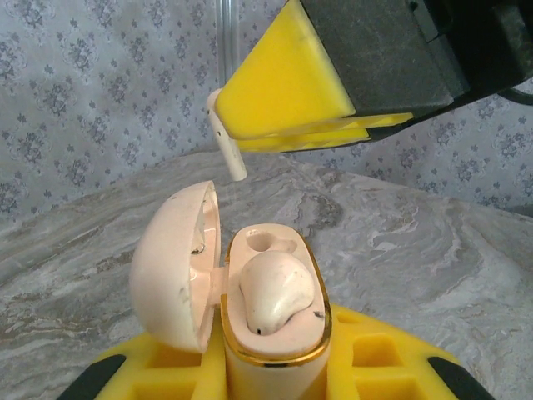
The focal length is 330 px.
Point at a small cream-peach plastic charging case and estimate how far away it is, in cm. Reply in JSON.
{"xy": [178, 282], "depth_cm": 5.2}
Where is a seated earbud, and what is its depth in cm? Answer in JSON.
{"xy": [276, 281], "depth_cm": 6.1}
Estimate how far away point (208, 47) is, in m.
0.79
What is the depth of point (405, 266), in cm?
44.0
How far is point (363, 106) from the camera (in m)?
0.09
